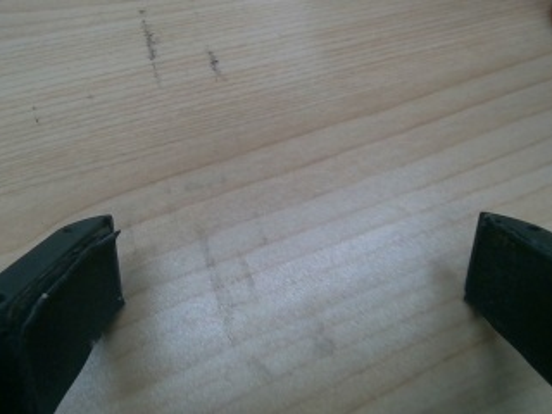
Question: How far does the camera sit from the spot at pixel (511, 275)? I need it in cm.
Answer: about 7.9 cm

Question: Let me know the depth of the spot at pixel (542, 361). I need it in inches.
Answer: about 2.9 in

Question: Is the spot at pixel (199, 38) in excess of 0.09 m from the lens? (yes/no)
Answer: yes

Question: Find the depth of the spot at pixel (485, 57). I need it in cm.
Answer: about 14.3 cm

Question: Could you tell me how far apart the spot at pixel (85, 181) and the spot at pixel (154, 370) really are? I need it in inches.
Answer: about 2.5 in

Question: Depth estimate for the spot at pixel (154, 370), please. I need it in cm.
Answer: about 9.5 cm

